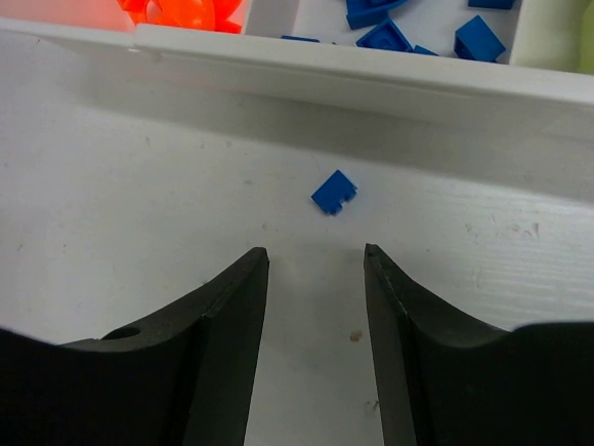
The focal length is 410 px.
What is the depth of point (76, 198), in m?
0.201
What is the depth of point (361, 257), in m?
0.162
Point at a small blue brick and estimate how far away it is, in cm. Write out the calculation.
Location: (338, 190)
Edges: (320, 208), (349, 180)
Span in pixels = sqrt((349 - 320)**2 + (208 - 180)**2) = 40 px
Physical span ~ 1.6 cm
Depth = focal length * physical span / span in pixels = 410 * 1.6 / 40 = 16.4 cm
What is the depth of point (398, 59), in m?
0.100
